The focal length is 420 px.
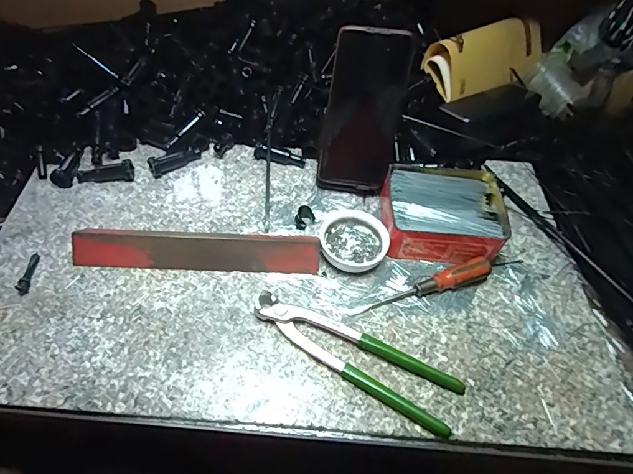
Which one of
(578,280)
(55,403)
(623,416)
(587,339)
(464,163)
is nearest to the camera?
(55,403)

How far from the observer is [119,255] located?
432mm

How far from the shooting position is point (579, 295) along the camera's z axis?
1.565 feet

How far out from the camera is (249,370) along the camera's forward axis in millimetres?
385

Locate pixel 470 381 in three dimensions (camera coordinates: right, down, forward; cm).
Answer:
(13.9, 13.3, 40.3)

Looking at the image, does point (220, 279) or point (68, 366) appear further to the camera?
point (220, 279)

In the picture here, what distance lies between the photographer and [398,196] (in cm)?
48.9

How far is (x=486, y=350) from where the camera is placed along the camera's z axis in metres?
0.42

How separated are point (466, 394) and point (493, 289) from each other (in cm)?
12.4

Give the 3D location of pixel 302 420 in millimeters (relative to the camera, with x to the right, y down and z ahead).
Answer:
(-13, 160, 363)

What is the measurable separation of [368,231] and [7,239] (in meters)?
0.41

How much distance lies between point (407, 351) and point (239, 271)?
187mm

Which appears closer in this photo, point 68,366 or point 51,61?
point 68,366

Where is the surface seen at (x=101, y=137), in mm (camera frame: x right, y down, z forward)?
(-277, -127, 519)

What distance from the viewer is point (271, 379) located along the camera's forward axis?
384 mm

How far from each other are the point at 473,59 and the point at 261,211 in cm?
34.4

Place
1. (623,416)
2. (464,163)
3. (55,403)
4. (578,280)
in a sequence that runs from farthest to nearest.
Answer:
(464,163)
(578,280)
(623,416)
(55,403)

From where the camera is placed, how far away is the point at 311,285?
1.464 feet

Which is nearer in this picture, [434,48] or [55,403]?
[55,403]

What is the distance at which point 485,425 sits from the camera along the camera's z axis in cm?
38.0

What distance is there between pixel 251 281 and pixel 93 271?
17.1 cm

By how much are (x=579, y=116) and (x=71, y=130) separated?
0.69m

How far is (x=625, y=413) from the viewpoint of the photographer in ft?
1.32
